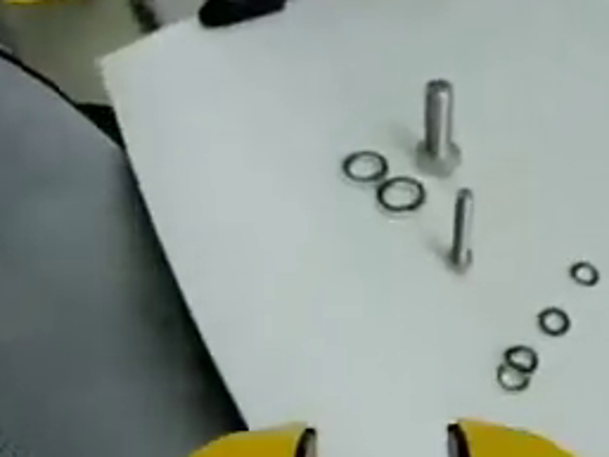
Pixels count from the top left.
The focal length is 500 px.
[INFO] can see the upright grey metal stud: Yes.
[INFO] depth reading for the spot at (351, 249): 0.32 m.
